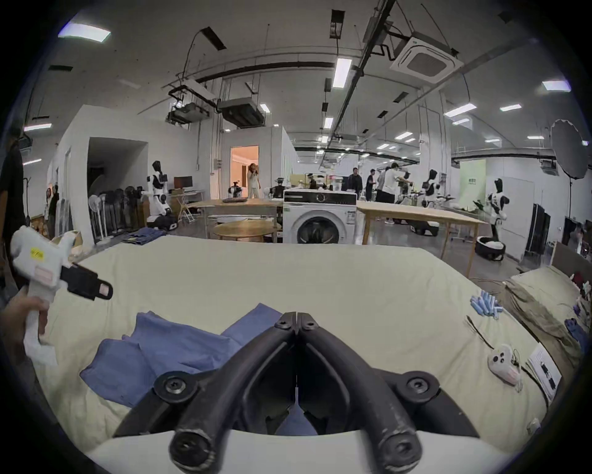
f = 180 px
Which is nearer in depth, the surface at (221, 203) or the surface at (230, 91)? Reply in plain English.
the surface at (221, 203)
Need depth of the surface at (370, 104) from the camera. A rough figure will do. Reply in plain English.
Roughly 20ft.
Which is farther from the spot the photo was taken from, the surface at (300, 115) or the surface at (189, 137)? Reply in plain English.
The more distant is the surface at (300, 115).
